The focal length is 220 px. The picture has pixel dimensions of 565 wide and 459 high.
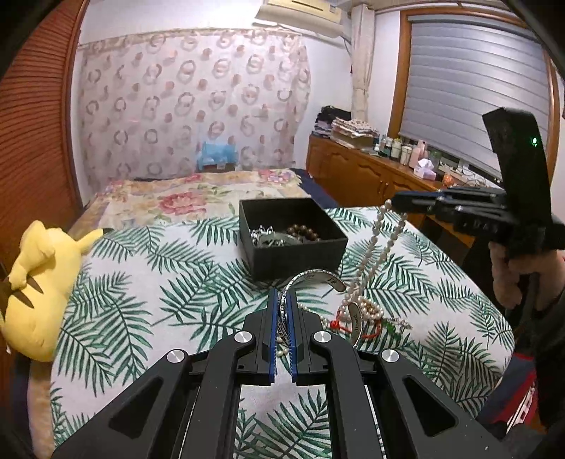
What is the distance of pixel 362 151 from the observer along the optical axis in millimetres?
1595

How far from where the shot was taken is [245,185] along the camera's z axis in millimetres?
1294

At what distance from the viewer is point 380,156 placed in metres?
1.570

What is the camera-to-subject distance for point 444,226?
1013mm

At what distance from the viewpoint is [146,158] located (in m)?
1.647

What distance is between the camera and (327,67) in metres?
1.747

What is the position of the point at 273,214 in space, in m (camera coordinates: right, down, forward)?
(-0.015, -0.044, 0.365)

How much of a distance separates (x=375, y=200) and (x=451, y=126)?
3.099 feet

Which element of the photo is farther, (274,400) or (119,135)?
(119,135)

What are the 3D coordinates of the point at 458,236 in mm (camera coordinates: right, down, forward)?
(1002, -22, 939)

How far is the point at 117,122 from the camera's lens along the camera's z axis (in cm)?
132.2

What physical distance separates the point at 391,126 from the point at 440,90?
627mm

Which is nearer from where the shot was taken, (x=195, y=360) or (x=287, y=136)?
(x=195, y=360)

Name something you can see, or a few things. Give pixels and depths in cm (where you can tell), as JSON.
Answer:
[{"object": "palm-leaf cloth", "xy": [141, 282], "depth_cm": 24.5}, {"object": "silver cuff bangle", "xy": [314, 276]}, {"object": "pearl necklace", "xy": [374, 243]}]

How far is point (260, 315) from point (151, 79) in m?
2.180

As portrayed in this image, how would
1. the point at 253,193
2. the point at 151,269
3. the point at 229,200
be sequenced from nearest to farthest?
the point at 151,269
the point at 229,200
the point at 253,193

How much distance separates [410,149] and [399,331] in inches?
66.29

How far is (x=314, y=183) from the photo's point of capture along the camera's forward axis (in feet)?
4.750
